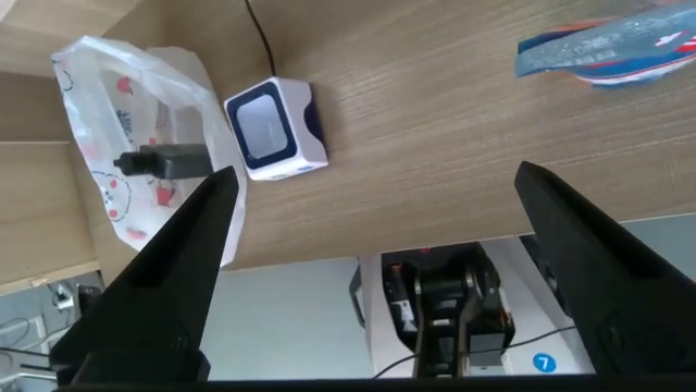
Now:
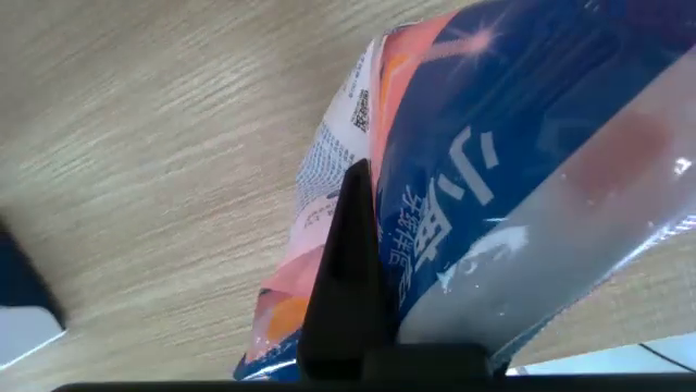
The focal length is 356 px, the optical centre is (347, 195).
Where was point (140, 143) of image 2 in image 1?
[407, 43]
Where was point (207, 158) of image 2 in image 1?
[448, 52]
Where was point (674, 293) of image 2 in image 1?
out of view
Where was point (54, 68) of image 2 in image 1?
out of view
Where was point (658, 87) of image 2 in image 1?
out of view
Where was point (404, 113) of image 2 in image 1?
out of view
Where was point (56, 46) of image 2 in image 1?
out of view
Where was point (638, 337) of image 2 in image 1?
out of view
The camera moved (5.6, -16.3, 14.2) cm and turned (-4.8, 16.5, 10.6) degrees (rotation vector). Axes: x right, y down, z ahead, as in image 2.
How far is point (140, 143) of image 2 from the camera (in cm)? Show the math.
In image 1: (407, 43)
Lens distortion: small
With the camera's turn undone = (407, 43) rotated by (4.8, -16.5, -10.6) degrees = (271, 6)
Disparity in y = 6 - 143 = -137 px
Pixels from centre = 6 - 195 = -189 px
Depth = (focal length × move down - pixels from centre × move ahead) / disparity = (356 × (-16.3) - (-189) × 14.2) / (-137) = (-5802.8 - (-2683.8)) / (-137) = -3119 / (-137) = 22.8 cm
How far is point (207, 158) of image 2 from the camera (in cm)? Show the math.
In image 1: (448, 52)
Lens distortion: small
With the camera's turn undone = (448, 52) rotated by (4.8, -16.5, -10.6) degrees = (314, 14)
Disparity in y = 14 - 158 = -144 px
Pixels from centre = 14 - 195 = -181 px
Depth = (focal length × move down - pixels from centre × move ahead) / disparity = (356 × (-16.3) - (-181) × 14.2) / (-144) = (-5802.8 - (-2570.2)) / (-144) = -3232.6 / (-144) = 22.4 cm
